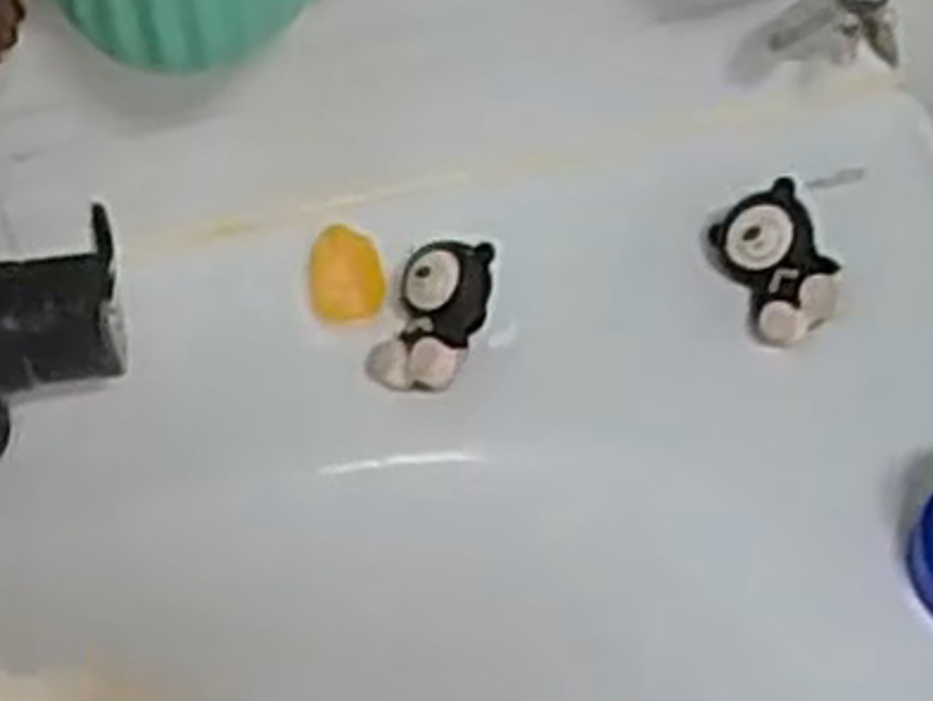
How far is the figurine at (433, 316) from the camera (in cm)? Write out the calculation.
Edge pixels: (463, 241), (408, 390)
Actual span ~ 5.8 cm
Apparent span = sqrt((463 - 408)**2 + (390 - 241)**2) = 159 px
Focal length ~ 1670 px
Depth = focal length * actual span / apparent span = 1670 * 5.8 / 159 = 60.9 cm
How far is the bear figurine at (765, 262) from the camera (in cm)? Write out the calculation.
Edge pixels: (739, 199), (812, 331)
Actual span ~ 5.5 cm
Apparent span = sqrt((812 - 739)**2 + (331 - 199)**2) = 151 px
Depth = focal length * actual span / apparent span = 1670 * 5.5 / 151 = 60.8 cm
